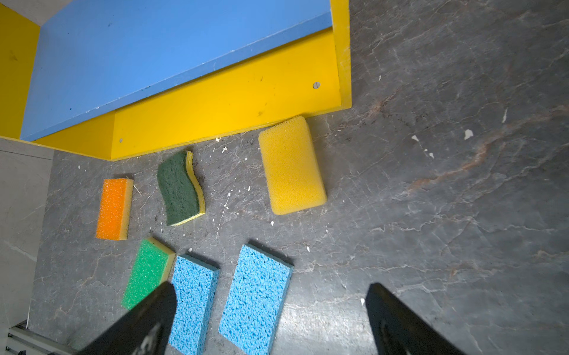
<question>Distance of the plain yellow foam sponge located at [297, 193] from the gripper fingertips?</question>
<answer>16.4 centimeters</answer>
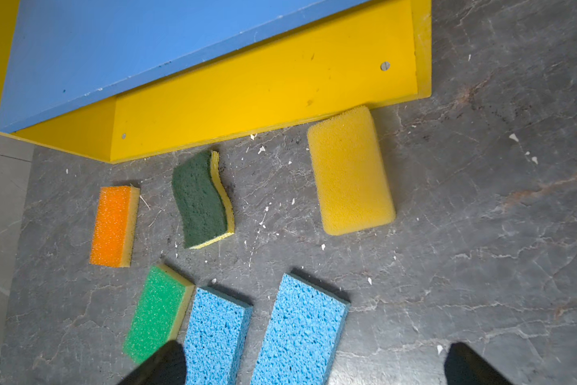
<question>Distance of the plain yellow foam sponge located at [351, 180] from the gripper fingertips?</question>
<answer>18.8 centimeters</answer>
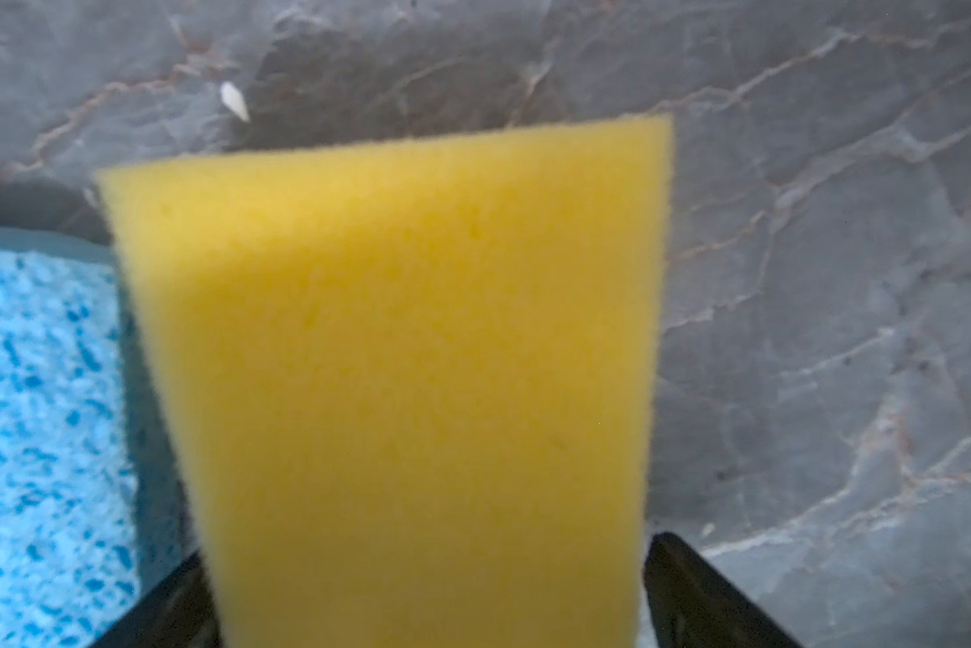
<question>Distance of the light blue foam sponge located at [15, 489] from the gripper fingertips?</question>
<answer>8.5 centimeters</answer>
